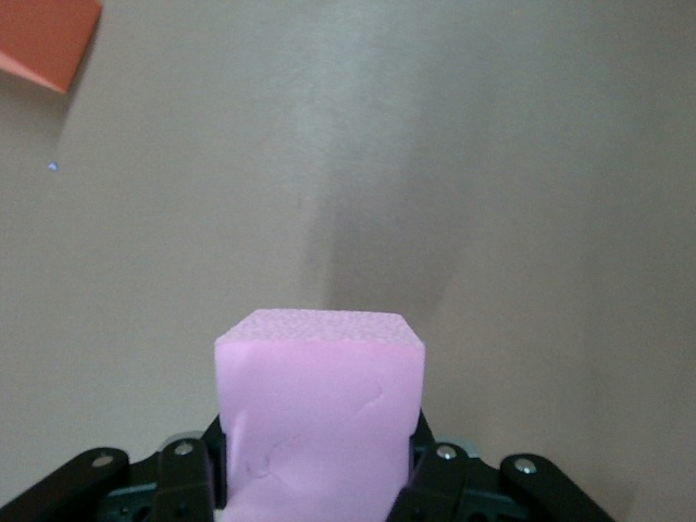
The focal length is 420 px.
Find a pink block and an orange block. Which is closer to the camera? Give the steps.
Pink block: at (320, 388), depth ≈ 11.8 cm
Orange block: at (45, 33), depth ≈ 22.9 cm
Compare the depths: 11.8 < 22.9
Answer: pink block
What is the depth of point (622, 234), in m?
0.251
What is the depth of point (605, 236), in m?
0.251
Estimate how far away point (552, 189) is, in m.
0.252
